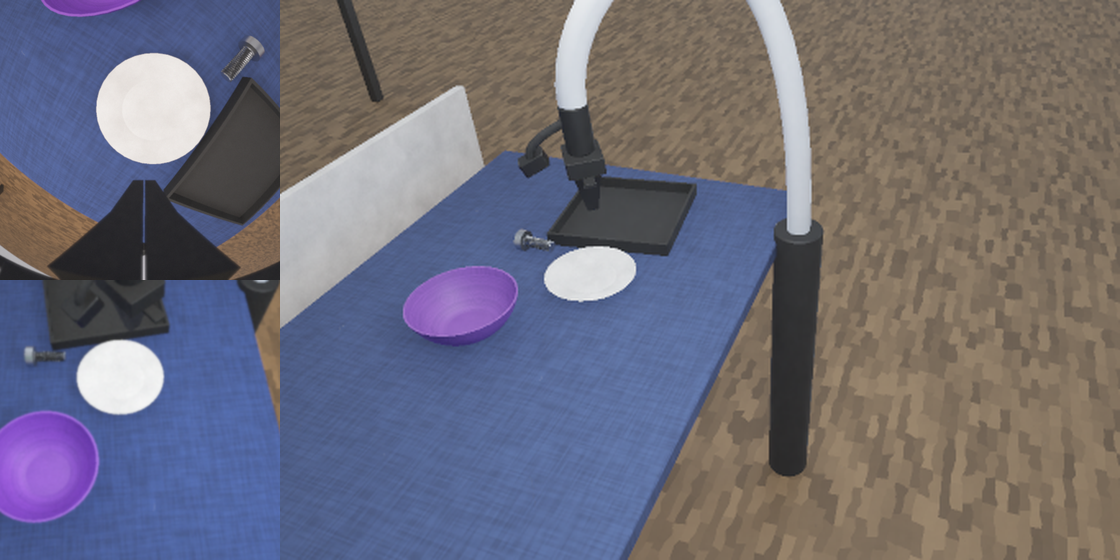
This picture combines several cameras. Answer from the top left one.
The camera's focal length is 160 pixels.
- the surface at (13, 98) further from lens than the bolt at (243, 57)
Return a boolean.
- True
- Estimate depth: the tray at (239, 158). (in centimetres)
- 24.2 centimeters
- is the surface at (233, 217) behind the surface at (25, 40) depth-wise
Return a boolean.
- True
- When you look at this photo, can you tell me which of the two, the surface at (39, 144) or the plate at (153, 108), is positioned farther away from the camera that took it?
- The surface at (39, 144)
- Where along the depth axis is the surface at (5, 68), counting from the camera in centimetres?
- 20.5 centimeters
- Where along the depth axis is the surface at (247, 48), counting from the camera in centimetres?
- 15.6 centimeters
